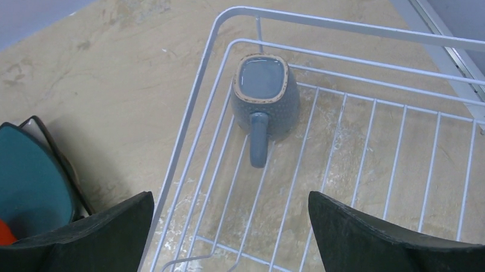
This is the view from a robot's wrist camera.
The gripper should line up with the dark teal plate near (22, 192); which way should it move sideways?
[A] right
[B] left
B
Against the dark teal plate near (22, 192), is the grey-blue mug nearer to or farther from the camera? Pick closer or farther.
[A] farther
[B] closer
B
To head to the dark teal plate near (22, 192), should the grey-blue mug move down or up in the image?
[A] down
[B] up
A
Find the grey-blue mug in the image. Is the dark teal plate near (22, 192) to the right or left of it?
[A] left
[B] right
A
